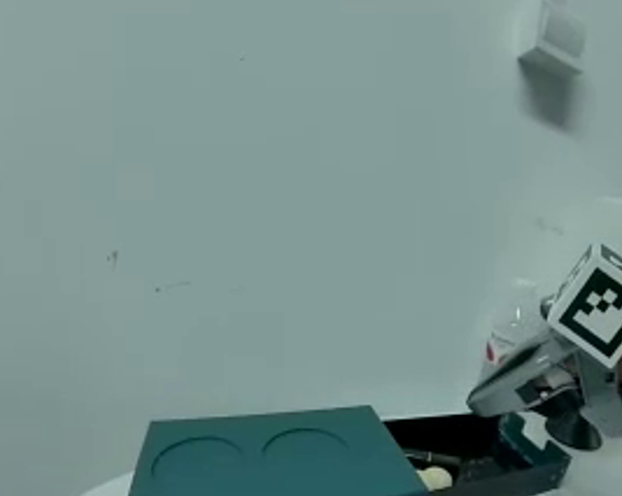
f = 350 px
For this image, determine the depth of the spot at (x=509, y=108). A rough figure will do. 43 centimeters.
Compute the depth of the spot at (x=210, y=217) in camera coordinates. A rough figure will do. 44 centimeters.
Compute the depth of the spot at (x=278, y=250) in camera coordinates. A rough figure will do. 44 centimeters.
In this image, which is closer: the spot at (x=299, y=427) or the spot at (x=317, y=292)? The spot at (x=299, y=427).
How far from the camera would you say the spot at (x=432, y=98) is? A rough figure will do. 43 centimeters.
Checking: how far is the spot at (x=394, y=362) from my camera right now? A rough figure will do. 46 centimeters.
How far apart are the spot at (x=394, y=362) and the spot at (x=432, y=98) in real space, point to point? A rough figure will do. 35 centimeters.
